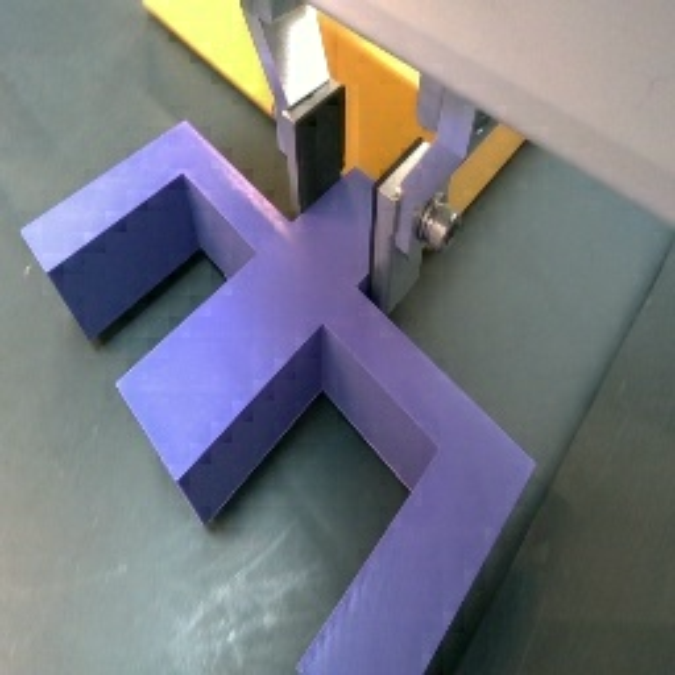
The spot at (264,412) lies at roughly 12 cm from the camera.
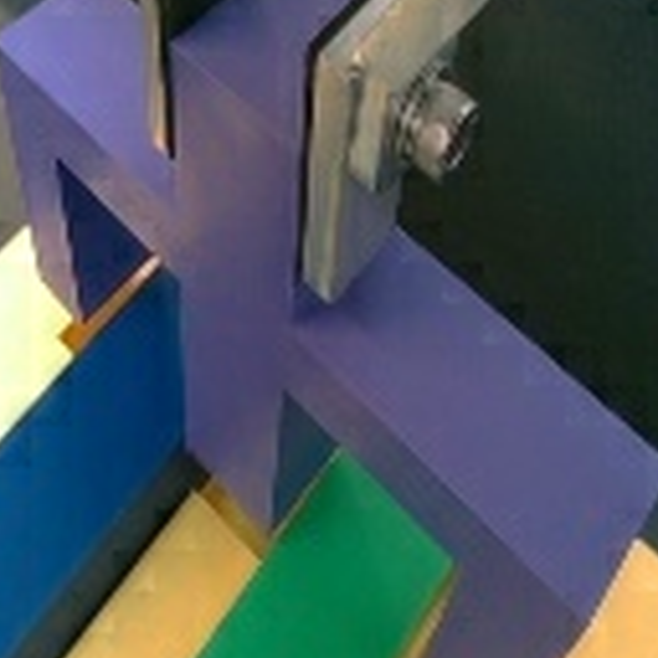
The spot at (562,516) lies at roughly 14 cm from the camera.
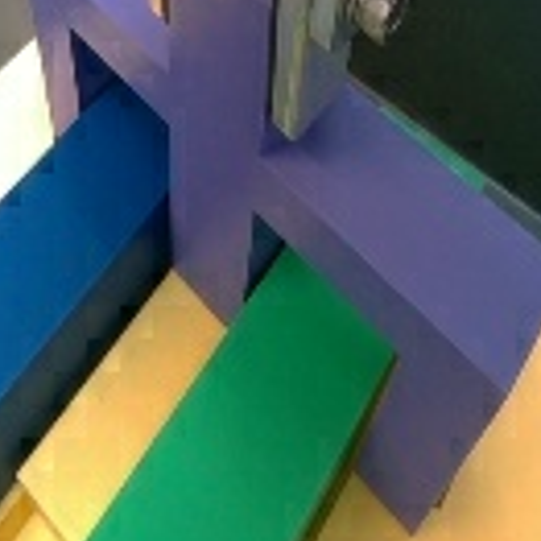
The spot at (183,522) lies at roughly 15 cm from the camera.
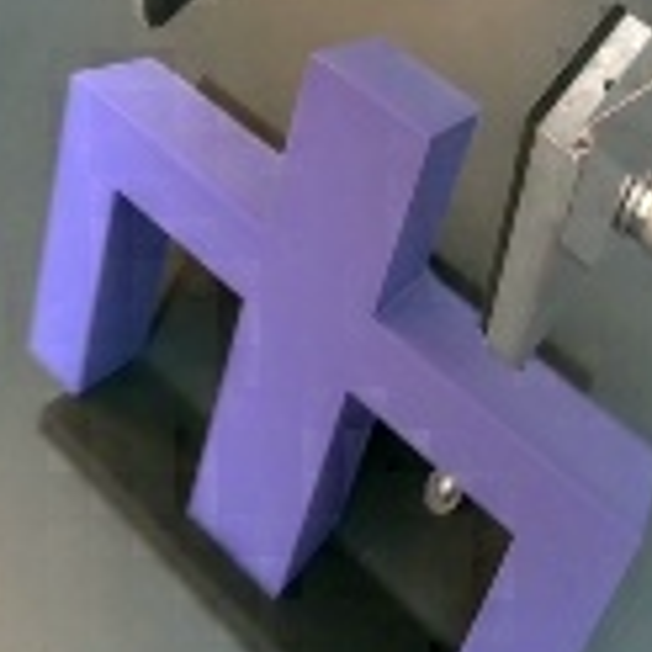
The spot at (426,421) lies at roughly 18 cm from the camera.
